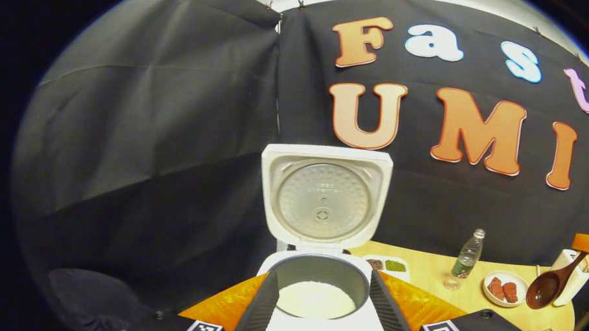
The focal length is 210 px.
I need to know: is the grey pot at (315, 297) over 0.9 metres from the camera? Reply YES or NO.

NO.

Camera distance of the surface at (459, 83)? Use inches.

21.0 inches.

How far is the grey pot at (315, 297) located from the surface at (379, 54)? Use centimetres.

99.9 centimetres.

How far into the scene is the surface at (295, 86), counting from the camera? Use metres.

1.038 metres.

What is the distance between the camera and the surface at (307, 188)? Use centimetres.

40.9 centimetres.

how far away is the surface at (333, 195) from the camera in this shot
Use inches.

15.8 inches.

